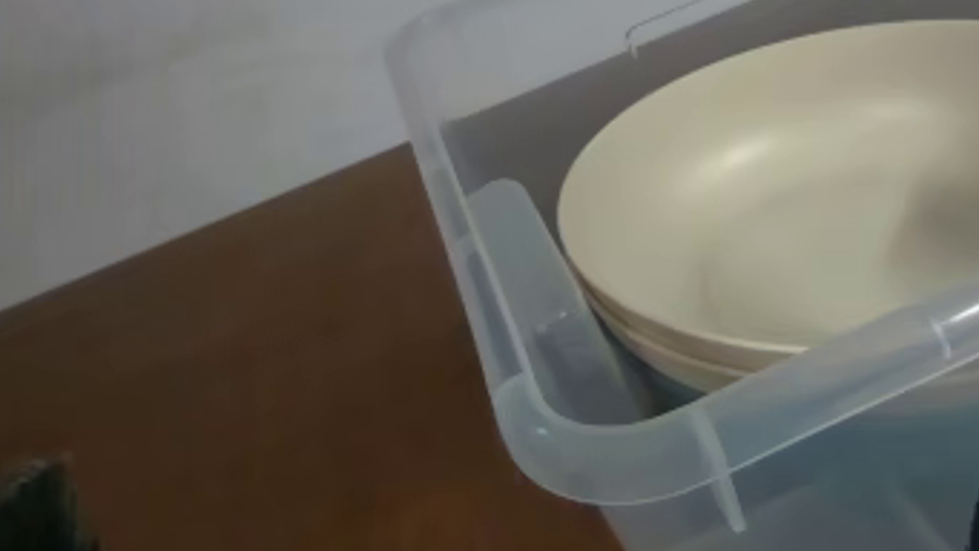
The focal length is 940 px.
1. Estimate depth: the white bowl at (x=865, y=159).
38.0 centimetres
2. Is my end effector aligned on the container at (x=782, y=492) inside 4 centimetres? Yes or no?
no
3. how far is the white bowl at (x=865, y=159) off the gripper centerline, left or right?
right: 13.2 centimetres
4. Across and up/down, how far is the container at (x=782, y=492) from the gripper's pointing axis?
right: 5.2 centimetres / down: 7.4 centimetres
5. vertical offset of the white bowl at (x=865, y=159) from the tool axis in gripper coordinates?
down: 8.8 centimetres
